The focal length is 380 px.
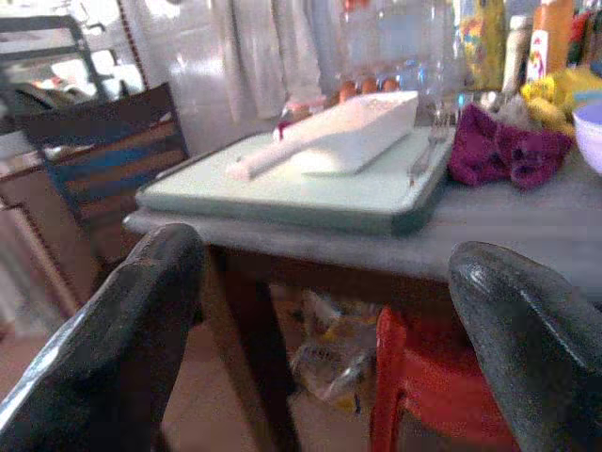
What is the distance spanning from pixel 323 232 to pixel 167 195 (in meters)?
0.226

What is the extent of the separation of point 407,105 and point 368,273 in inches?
10.24

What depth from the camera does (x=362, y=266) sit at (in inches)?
13.22

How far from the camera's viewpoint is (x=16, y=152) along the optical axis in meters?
0.976

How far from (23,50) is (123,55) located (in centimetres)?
30.7

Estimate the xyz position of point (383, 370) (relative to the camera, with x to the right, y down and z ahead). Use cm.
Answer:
(12.6, 23.4, 60.0)

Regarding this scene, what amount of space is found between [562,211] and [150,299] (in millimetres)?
346

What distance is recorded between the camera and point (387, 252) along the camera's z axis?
315mm

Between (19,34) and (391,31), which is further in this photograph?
(19,34)

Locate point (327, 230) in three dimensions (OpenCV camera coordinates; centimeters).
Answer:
(2.2, 0.6, 35.7)

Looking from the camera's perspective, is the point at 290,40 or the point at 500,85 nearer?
the point at 500,85

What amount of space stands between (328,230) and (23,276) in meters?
1.220

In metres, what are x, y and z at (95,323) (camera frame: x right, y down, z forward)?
(-0.034, 0.016, 0.061)

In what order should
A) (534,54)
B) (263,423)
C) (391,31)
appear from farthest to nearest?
1. (391,31)
2. (263,423)
3. (534,54)

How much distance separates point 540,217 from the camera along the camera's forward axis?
1.023 ft

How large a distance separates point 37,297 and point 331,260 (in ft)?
4.116

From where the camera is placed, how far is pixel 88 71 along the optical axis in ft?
3.639

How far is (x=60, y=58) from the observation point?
1095 millimetres

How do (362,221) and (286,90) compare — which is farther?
(286,90)

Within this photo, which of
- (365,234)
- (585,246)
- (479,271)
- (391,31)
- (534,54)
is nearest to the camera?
(479,271)

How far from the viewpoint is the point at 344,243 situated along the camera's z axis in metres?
0.337

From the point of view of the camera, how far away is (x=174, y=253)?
8.2 centimetres

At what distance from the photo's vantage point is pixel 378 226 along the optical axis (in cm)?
33.3
